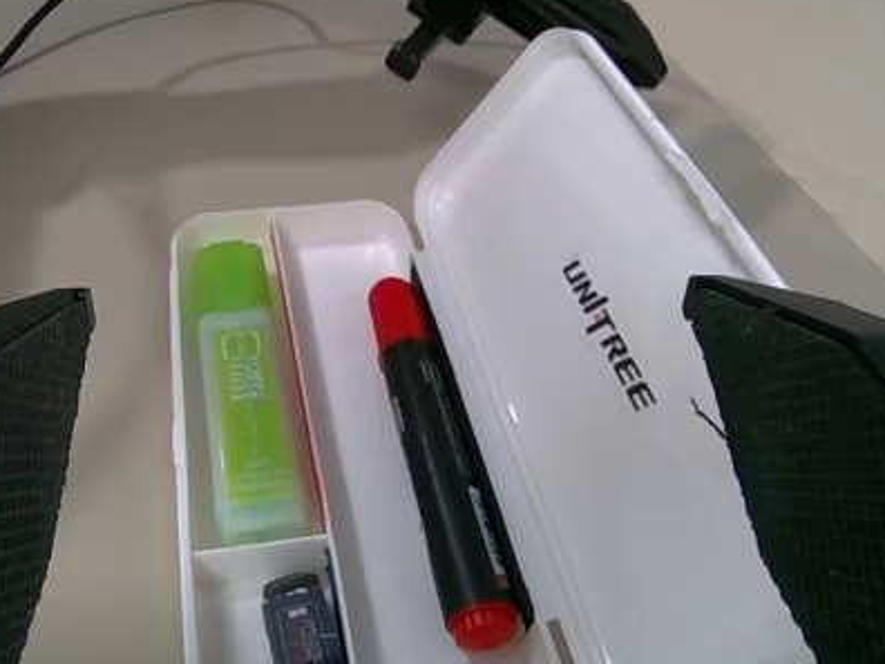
### How far apart, point to point, are the red marker near (439,457) and the lime-green marker near (242,405)?
[A] 0.8 inches
[B] 0.5 inches
[C] 2.3 inches
[D] 1.3 inches
[C] 2.3 inches

### Tell me the width of the red marker near (439,457) in the real world.
0.8 inches

